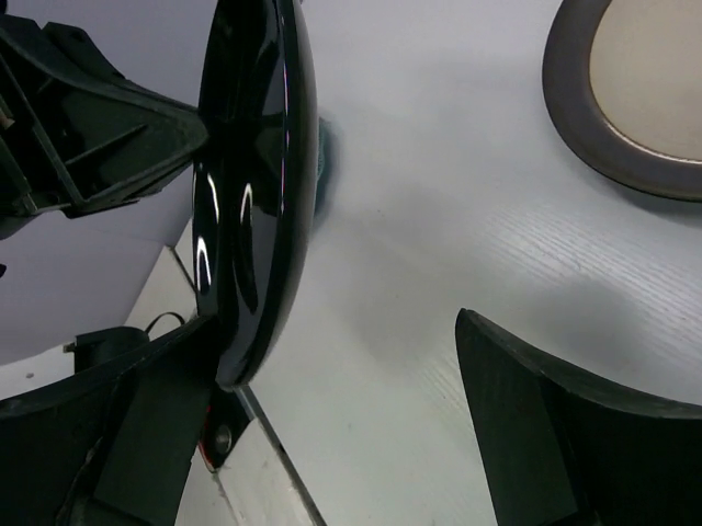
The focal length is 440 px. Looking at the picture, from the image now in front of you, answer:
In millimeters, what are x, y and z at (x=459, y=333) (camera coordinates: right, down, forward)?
(36, 23, 148)

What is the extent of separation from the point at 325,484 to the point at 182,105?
317 millimetres

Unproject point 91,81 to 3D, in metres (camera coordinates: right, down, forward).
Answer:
(-0.132, -0.093, 0.216)

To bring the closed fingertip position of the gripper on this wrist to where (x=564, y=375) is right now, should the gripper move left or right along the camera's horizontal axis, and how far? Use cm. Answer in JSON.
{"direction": "right", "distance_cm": 4.9}

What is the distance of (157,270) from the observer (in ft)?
2.344

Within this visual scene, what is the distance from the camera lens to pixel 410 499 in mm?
314

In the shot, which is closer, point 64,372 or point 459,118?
point 459,118

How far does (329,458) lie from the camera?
0.376m

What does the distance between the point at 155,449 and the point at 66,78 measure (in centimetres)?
19.9

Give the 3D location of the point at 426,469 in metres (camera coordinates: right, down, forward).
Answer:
(0.053, 0.147, 0.312)

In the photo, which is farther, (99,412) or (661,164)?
(661,164)

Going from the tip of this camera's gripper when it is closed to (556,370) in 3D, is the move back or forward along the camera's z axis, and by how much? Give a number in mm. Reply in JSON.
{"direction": "back", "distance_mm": 58}

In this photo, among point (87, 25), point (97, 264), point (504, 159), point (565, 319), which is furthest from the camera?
point (97, 264)

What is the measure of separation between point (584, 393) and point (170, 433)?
0.312 ft

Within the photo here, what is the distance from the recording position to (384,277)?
383 mm

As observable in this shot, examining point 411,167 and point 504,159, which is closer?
point 504,159

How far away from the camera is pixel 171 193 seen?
680 millimetres

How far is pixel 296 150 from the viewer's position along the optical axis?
0.101 m

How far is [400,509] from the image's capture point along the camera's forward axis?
318 millimetres

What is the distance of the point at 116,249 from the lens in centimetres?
68.1

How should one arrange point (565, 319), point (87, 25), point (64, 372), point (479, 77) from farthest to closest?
point (87, 25) → point (64, 372) → point (479, 77) → point (565, 319)

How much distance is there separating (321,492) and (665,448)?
1.218 ft

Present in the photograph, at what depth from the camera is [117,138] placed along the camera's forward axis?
21.8 centimetres

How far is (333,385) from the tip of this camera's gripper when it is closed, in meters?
0.261

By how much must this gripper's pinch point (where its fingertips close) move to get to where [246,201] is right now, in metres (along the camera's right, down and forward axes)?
(-0.040, -0.047, 0.033)

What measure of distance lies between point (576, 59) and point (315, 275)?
288 mm

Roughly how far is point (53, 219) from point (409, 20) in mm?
550
